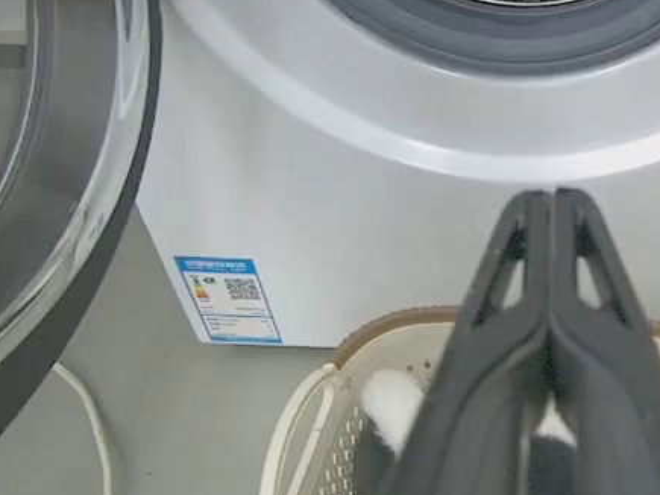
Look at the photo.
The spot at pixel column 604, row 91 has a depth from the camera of 48 centimetres.
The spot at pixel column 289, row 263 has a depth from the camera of 66 centimetres.
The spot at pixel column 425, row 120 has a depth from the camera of 54 centimetres.
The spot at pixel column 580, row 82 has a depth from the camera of 48 centimetres.
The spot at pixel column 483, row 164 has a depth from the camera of 54 centimetres.
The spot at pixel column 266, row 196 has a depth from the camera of 61 centimetres.
